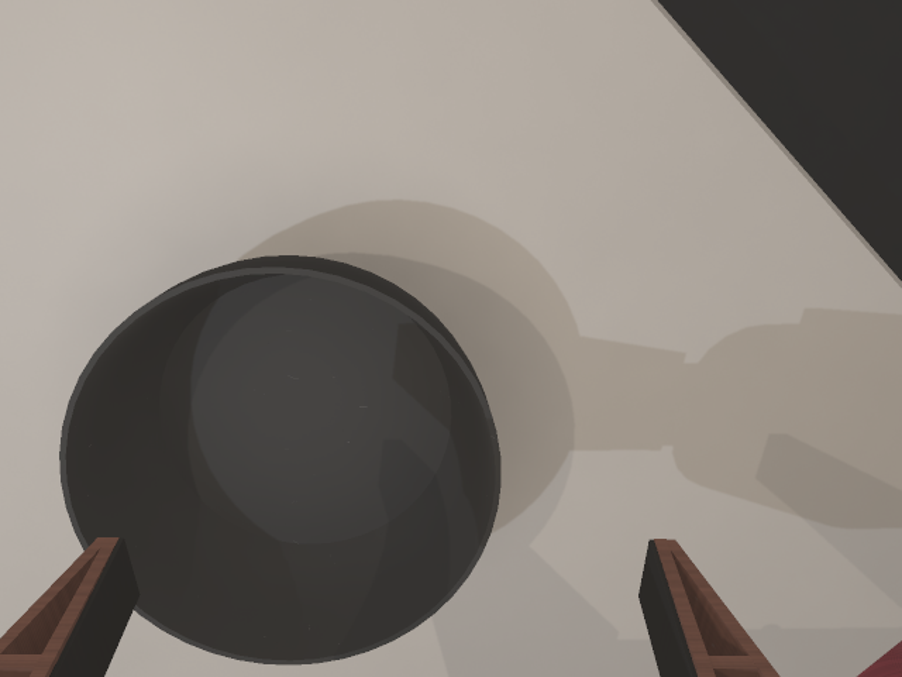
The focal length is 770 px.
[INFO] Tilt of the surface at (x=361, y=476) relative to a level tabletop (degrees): 0°
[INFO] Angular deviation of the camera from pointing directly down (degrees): 17°
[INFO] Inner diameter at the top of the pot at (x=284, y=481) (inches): 4 in
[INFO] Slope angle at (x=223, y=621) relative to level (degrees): 88°
